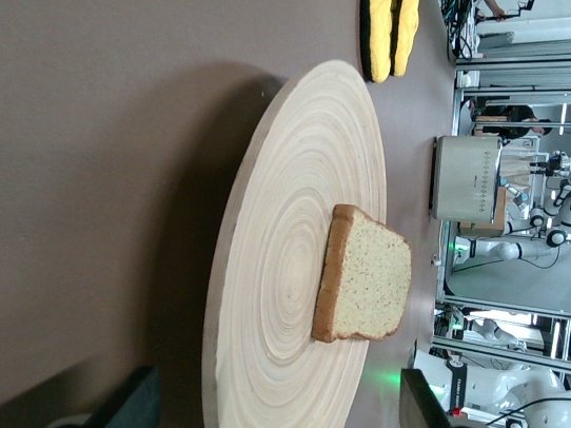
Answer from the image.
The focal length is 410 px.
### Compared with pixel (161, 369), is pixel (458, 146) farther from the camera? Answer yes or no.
yes

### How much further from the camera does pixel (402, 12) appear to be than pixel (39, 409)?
approx. 13.4 in

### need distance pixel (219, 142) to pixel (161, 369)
approx. 4.7 in

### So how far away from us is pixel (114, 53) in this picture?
approx. 6.3 in

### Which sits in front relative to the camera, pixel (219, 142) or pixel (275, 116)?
pixel (275, 116)

